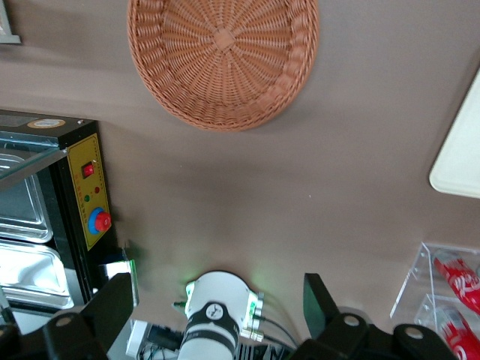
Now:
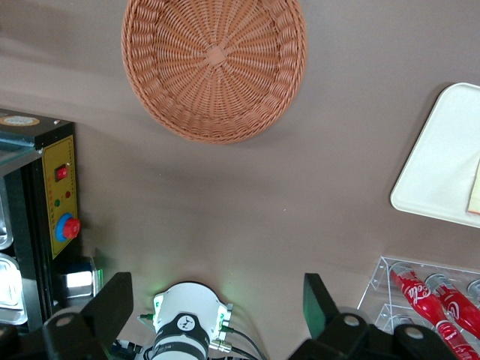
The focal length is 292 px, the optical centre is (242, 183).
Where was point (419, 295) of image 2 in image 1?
[467, 285]
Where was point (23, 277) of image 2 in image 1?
[65, 267]
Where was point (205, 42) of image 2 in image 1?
[212, 26]
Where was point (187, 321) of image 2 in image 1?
[215, 309]
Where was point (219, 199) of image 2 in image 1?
[241, 187]
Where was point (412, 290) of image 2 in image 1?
[459, 280]
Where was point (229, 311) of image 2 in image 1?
[260, 300]
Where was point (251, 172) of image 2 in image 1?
[271, 159]
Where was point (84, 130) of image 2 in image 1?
[107, 128]
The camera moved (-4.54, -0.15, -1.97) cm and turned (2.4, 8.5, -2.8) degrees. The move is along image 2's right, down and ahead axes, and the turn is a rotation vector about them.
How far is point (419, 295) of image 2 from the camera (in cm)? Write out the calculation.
Match in image 1: (467, 285)
Lens distortion: small
With the camera's turn undone = (467, 285) rotated by (-2.4, -8.5, 2.8) degrees = (402, 298)
Parallax in x = 402 - 419 = -17 px
Pixels from centre = 402 - 242 = 160 px
Depth = (focal length × move right - pixels from centre × move ahead) / parallax = (292 × (-4.54) - 160 × (-1.97)) / (-17) = (-1325.68 - (-315.2)) / (-17) = -1010.48 / (-17) = 59.4 cm
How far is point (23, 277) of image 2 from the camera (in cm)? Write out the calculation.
Match in image 1: (65, 267)
Lens distortion: small
With the camera's turn undone = (65, 267) rotated by (-2.4, -8.5, 2.8) degrees = (-9, 280)
Parallax in x = -9 - 23 = -32 px
Pixels from centre = -9 - 242 = -251 px
Depth = (focal length × move right - pixels from centre × move ahead) / parallax = (292 × (-4.54) - (-251) × (-1.97)) / (-32) = (-1325.68 - 494.47) / (-32) = -1820.15 / (-32) = 56.9 cm
